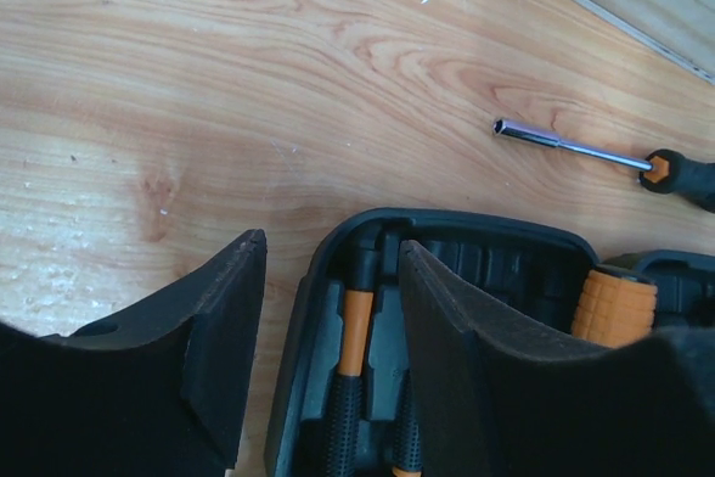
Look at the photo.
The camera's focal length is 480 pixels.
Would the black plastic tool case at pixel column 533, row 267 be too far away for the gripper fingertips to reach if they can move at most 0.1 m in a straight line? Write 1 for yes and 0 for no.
1
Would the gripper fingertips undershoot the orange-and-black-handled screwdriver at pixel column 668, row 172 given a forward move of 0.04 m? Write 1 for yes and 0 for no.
1
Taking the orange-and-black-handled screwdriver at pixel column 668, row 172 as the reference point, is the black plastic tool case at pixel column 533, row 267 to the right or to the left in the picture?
left
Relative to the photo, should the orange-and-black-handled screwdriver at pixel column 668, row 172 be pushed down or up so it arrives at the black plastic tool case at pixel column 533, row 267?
down
